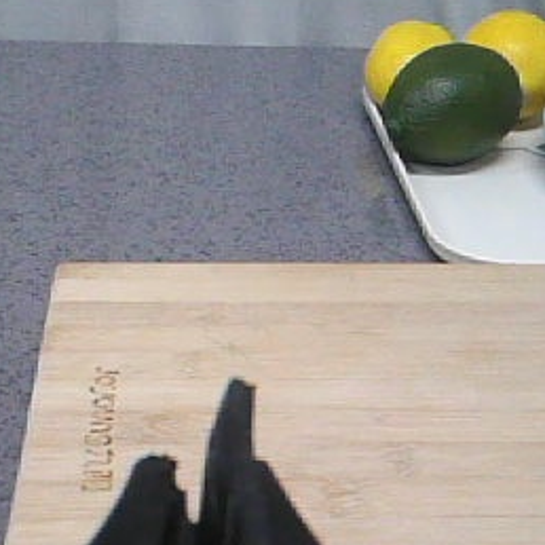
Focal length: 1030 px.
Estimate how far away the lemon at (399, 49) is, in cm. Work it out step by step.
Real size ≈ 5.4 cm
Edge pixels: (365, 80), (431, 23)
Apparent size = sqrt((431 - 365)^2 + (80 - 23)^2) = 87 px
Distance from the camera = focal length * real size / apparent size = 1030 * 5.4 / 87 = 63.9 cm
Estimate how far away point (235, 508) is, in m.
0.107
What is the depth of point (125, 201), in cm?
55.7
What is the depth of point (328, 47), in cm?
80.6
